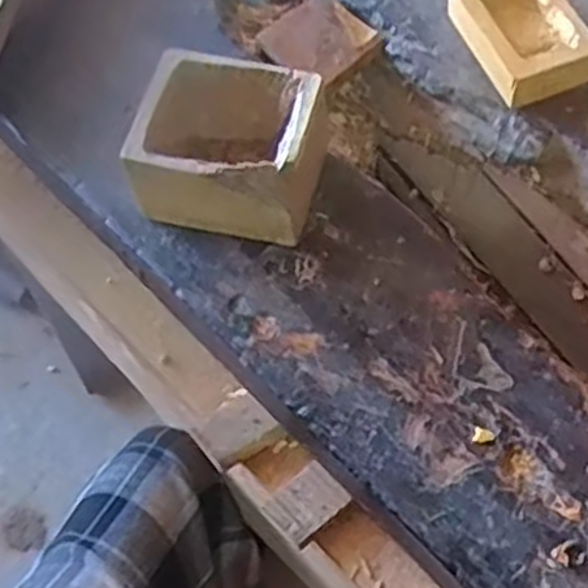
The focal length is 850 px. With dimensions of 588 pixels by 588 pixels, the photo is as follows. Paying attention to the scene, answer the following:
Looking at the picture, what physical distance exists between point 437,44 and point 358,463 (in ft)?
0.996

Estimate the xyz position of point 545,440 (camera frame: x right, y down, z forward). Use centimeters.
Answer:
(13.6, 7.9, 44.7)

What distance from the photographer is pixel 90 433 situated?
3.946 feet

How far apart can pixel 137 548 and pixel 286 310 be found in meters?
0.207

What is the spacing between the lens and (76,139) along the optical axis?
1.841ft

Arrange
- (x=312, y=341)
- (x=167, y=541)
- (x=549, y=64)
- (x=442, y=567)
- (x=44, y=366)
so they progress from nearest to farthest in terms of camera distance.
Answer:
1. (x=442, y=567)
2. (x=312, y=341)
3. (x=549, y=64)
4. (x=167, y=541)
5. (x=44, y=366)

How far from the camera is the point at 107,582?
0.548 m

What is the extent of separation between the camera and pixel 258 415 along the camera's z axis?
0.525 metres

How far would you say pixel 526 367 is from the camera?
468 millimetres

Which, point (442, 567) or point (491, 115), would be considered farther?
point (491, 115)

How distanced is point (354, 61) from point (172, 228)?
0.601 feet

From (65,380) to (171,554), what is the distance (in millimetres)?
681

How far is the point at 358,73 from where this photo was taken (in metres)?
0.615

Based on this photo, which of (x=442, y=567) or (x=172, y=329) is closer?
(x=442, y=567)

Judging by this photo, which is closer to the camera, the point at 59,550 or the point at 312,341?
the point at 312,341

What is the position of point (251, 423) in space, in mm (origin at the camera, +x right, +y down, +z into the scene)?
(-26, 80, 524)

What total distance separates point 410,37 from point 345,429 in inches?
11.40

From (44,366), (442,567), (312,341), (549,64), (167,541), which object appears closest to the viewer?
(442,567)

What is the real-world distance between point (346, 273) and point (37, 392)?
83.4 centimetres

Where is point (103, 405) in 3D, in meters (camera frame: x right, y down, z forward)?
(-0.269, 0.159, 1.221)

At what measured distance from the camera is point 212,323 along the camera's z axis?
497mm

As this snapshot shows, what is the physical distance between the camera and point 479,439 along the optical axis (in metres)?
0.450

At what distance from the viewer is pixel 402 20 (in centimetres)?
60.0
